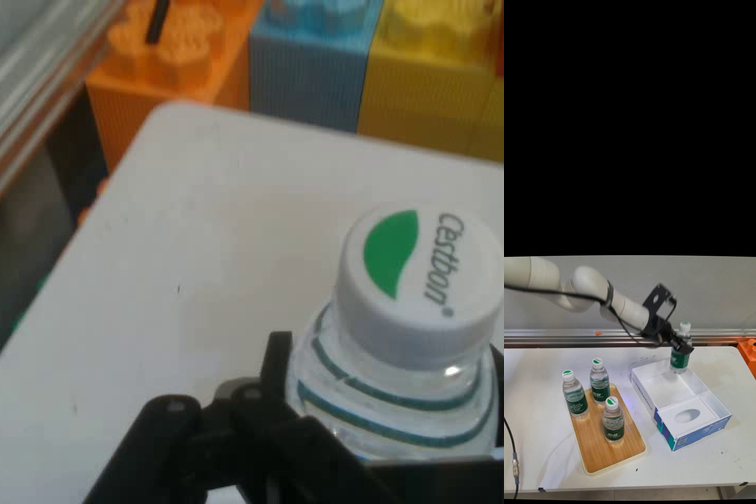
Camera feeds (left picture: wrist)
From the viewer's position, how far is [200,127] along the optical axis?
0.555 m

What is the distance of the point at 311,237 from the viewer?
0.481 metres

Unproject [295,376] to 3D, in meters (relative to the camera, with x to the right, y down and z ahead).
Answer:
(0.011, 0.030, 0.153)

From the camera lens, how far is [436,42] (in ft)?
2.453

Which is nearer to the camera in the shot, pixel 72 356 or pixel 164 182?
pixel 72 356

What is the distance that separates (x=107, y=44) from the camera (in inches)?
26.67

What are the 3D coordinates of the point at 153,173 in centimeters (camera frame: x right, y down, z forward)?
(-8.0, -6.4, 51.9)

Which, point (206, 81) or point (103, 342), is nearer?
point (103, 342)

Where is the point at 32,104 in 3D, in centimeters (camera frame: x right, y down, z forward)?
(-20.6, -13.9, 60.2)

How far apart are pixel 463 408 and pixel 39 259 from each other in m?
0.743

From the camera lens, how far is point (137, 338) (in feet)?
1.390

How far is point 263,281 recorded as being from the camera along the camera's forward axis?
0.455 meters

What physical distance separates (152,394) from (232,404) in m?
0.280

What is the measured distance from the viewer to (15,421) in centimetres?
38.7

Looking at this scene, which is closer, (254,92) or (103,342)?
(103,342)

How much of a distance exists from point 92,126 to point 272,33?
253mm

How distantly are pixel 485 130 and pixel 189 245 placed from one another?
0.491 metres

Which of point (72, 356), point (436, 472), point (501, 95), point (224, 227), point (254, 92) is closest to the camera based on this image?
point (436, 472)

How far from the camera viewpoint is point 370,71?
776 mm

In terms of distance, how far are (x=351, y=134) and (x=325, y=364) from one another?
74.6cm

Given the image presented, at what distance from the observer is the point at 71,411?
1.284ft

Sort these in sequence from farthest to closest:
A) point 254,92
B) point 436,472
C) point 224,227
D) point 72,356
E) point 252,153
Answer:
1. point 254,92
2. point 252,153
3. point 224,227
4. point 72,356
5. point 436,472

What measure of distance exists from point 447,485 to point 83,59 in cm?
62.6
